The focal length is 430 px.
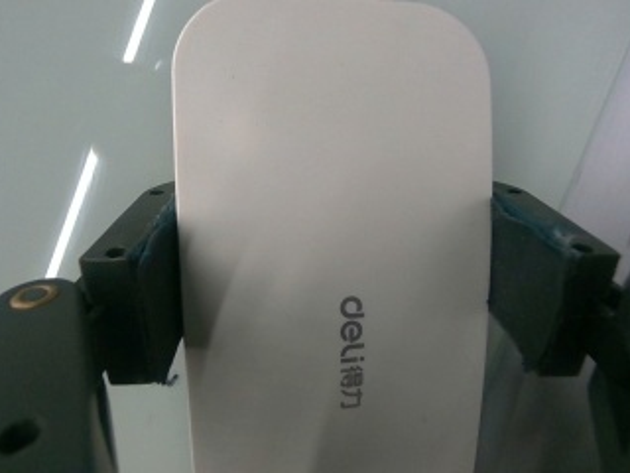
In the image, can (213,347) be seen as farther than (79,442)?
Yes

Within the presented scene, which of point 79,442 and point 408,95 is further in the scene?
point 408,95

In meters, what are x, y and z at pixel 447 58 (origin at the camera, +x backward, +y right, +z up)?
(-0.083, 0.026, 0.035)

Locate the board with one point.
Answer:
[8,119]

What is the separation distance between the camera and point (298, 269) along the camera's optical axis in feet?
0.277

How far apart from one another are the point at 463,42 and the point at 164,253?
7.0 cm

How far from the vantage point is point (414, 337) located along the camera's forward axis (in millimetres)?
89

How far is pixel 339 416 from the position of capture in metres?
0.089

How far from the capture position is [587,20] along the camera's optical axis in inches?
4.58

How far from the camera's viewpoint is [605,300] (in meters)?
0.067

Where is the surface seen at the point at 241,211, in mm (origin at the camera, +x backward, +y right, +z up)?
(-82, -14, 5)

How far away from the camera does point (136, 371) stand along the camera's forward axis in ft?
0.241

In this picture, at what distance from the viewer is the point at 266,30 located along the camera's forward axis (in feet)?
0.261

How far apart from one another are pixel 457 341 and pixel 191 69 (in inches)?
2.99

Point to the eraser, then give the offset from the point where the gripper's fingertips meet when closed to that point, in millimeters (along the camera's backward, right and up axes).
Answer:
(333,227), offset (24, 0, -3)

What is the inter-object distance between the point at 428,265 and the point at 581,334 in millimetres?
29

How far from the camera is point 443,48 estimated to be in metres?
0.083
